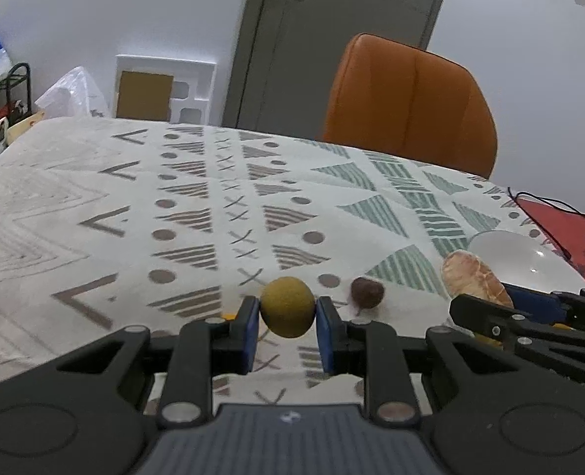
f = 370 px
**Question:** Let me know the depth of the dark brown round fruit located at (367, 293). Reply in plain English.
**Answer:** Roughly 266 mm from the viewpoint.

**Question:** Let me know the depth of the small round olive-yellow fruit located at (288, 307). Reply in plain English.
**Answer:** Roughly 143 mm from the viewpoint.

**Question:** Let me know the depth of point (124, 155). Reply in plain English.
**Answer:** Roughly 360 mm from the viewpoint.

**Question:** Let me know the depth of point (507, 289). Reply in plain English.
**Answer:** Roughly 202 mm from the viewpoint.

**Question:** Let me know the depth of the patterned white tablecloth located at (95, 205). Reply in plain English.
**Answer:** Roughly 286 mm from the viewpoint.

